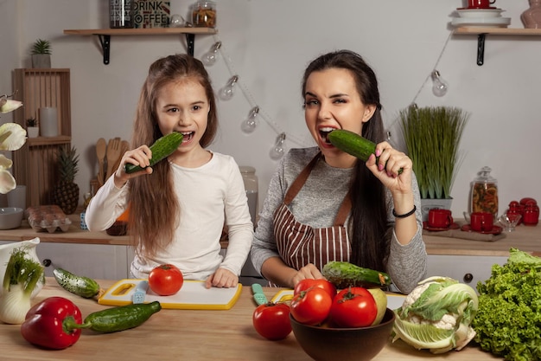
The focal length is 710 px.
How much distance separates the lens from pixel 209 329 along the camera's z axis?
1596 millimetres

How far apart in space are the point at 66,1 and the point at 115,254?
1.44m

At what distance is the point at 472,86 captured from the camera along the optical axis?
3512 millimetres

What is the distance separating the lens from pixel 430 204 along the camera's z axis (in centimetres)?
338

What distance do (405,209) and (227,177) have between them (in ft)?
2.27

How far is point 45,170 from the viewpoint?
3.72 metres

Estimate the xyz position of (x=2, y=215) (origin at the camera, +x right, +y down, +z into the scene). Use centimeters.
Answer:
(-123, 16, 324)

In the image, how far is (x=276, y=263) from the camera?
2.21m

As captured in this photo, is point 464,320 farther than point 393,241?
No

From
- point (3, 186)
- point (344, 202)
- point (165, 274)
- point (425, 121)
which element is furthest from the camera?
point (425, 121)

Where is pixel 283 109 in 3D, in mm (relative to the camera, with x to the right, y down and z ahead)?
(64, -365, 3641)

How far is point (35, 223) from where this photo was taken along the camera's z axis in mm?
3258

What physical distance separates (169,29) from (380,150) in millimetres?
1993

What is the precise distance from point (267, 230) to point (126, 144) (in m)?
1.67

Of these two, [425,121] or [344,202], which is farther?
[425,121]

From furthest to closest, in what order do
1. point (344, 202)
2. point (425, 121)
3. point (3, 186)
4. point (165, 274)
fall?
point (425, 121) > point (344, 202) > point (165, 274) > point (3, 186)

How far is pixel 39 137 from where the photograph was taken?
362cm

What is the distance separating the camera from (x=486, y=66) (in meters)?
3.50

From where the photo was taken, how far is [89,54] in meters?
3.81

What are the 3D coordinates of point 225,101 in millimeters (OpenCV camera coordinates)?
(-237, -410, 3689)

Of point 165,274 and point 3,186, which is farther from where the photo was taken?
point 165,274

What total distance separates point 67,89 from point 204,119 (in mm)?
1818

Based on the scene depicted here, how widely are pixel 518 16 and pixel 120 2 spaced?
6.51ft
